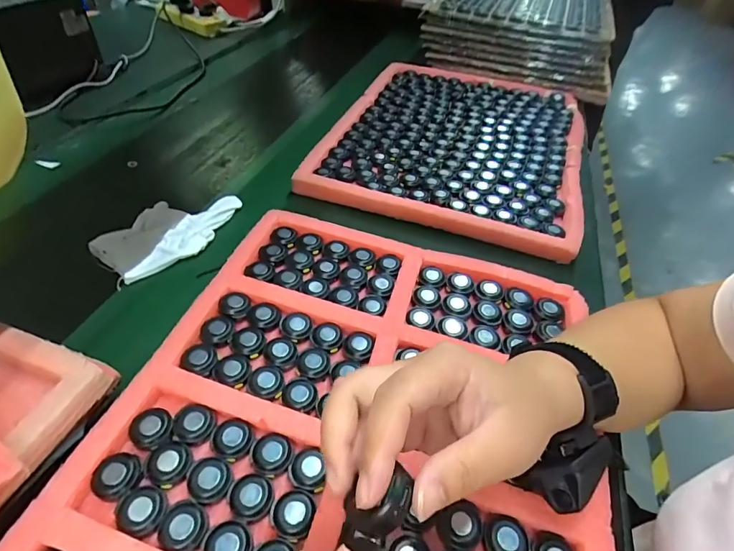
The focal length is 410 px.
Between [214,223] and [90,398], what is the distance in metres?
0.275

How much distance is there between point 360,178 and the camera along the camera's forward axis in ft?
1.897

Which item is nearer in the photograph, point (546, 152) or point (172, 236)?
point (172, 236)

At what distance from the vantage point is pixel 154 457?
0.287 m

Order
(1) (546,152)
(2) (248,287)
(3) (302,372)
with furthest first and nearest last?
(1) (546,152) > (2) (248,287) > (3) (302,372)

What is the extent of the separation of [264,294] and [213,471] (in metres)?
0.161

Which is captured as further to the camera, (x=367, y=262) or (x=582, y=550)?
(x=367, y=262)

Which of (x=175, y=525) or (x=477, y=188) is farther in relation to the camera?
(x=477, y=188)

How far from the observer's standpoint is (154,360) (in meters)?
0.332

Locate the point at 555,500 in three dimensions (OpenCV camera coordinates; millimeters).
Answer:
(116, 138, 252)

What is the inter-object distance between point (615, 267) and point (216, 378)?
1760mm

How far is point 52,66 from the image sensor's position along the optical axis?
816mm

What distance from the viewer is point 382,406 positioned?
0.174 metres

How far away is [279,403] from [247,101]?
111.0 cm

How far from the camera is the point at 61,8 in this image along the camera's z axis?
2.468 feet

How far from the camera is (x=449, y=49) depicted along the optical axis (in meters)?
0.906

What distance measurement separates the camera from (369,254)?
0.450m

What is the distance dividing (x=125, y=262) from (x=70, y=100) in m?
0.572

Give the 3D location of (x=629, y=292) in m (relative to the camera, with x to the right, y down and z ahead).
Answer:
(1.034, 0.067, 1.621)

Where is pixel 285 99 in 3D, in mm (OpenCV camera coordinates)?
(-226, -483, 1129)

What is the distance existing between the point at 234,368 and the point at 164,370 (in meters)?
0.053

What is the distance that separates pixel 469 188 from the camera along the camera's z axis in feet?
1.906

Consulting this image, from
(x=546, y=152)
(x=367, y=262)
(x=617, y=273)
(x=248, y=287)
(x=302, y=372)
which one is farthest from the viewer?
(x=617, y=273)
